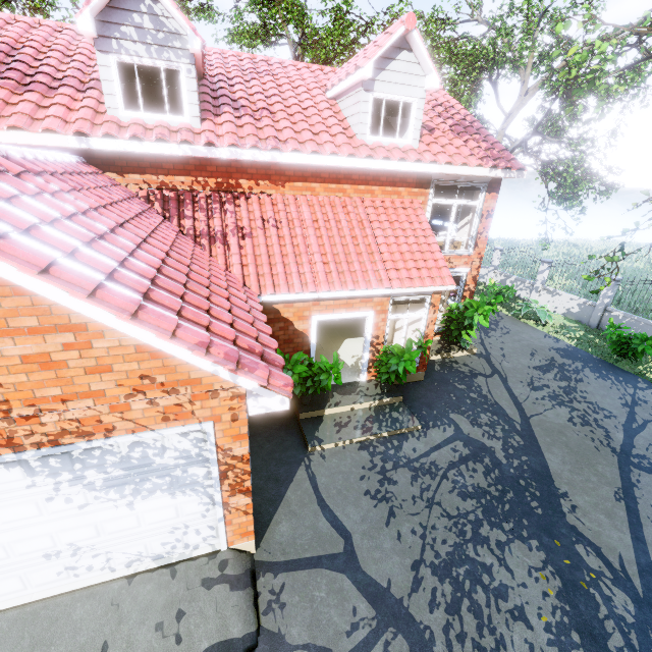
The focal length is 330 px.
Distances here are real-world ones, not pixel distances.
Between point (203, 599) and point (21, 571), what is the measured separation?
7.87ft

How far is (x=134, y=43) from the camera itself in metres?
6.87

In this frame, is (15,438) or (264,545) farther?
(264,545)

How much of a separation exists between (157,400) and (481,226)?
37.7 ft

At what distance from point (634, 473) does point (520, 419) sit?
2433mm

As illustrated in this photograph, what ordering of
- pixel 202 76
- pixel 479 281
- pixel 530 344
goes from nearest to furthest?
1. pixel 202 76
2. pixel 530 344
3. pixel 479 281

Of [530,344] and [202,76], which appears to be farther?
[530,344]

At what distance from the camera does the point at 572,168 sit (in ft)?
38.0

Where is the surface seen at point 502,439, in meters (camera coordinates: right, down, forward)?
(4.49, 2.88, 8.27)

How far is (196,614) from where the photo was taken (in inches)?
178

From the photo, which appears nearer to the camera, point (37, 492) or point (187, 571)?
point (37, 492)

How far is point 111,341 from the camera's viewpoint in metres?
3.41

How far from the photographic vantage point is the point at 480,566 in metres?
5.46

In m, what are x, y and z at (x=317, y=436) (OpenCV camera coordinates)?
(-0.21, 2.66, 7.84)

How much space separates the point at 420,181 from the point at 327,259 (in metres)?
4.32

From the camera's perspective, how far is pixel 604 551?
5797 millimetres

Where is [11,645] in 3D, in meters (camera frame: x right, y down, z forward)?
(-3.94, 4.00, 4.09)

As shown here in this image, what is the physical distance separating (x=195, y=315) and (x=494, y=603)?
6139mm

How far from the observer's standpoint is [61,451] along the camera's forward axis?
145 inches

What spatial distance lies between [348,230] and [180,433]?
21.9 feet

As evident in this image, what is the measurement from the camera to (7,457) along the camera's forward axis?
3.53 metres

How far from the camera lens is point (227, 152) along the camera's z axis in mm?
7652

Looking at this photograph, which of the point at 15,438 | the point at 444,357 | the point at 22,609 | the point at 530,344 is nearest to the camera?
the point at 15,438
